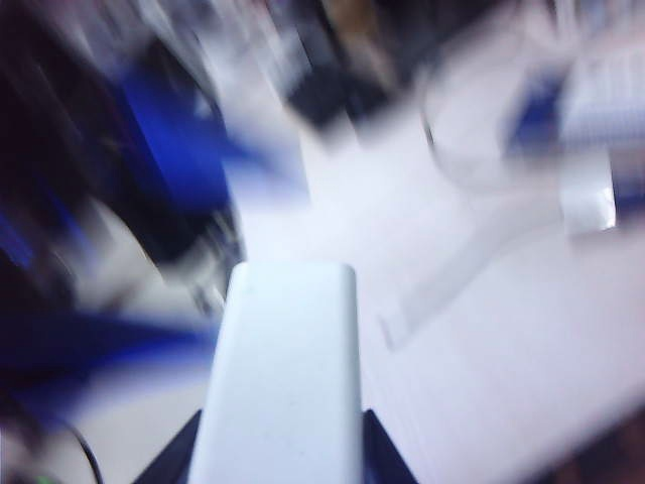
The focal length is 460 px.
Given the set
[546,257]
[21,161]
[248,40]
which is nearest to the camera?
[21,161]

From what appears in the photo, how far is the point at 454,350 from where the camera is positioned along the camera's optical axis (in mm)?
400

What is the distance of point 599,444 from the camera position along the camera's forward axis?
0.26 meters

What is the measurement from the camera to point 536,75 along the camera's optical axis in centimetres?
58.5

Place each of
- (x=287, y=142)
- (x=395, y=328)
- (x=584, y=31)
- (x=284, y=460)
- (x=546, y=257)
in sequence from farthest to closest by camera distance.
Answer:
(x=287, y=142) > (x=584, y=31) > (x=395, y=328) > (x=546, y=257) > (x=284, y=460)

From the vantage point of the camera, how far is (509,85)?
1.998ft

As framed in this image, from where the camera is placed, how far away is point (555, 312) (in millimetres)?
365

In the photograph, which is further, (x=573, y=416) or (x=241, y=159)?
(x=573, y=416)

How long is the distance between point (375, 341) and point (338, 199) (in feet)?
0.95

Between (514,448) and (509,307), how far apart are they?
0.12 m

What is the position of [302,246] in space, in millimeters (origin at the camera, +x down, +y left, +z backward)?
(9, 37, -671)

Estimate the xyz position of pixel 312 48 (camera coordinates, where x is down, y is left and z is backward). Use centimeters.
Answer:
(-52.7, 4.3, -126.5)

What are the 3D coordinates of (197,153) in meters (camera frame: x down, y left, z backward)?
(-0.033, 0.050, -0.175)

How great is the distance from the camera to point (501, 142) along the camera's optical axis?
1.783ft

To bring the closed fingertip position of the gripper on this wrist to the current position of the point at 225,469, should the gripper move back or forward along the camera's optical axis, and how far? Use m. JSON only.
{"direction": "back", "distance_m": 0.017}

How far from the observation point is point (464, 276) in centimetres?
44.6

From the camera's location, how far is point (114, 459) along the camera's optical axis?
0.69m

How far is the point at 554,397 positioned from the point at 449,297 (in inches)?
5.29

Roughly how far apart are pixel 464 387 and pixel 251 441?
0.33 metres

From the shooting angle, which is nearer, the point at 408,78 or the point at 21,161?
the point at 21,161

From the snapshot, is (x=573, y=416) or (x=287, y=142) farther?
(x=287, y=142)

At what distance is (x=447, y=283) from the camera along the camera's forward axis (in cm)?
45.3

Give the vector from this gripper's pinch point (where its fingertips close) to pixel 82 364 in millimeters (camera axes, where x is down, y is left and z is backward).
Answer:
(1, 68, -48)

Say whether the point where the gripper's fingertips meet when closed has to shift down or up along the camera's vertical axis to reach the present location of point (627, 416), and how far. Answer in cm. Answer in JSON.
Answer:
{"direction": "down", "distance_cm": 7.2}

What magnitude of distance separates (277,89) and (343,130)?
1.834ft

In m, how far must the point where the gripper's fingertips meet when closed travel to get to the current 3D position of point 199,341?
0.05
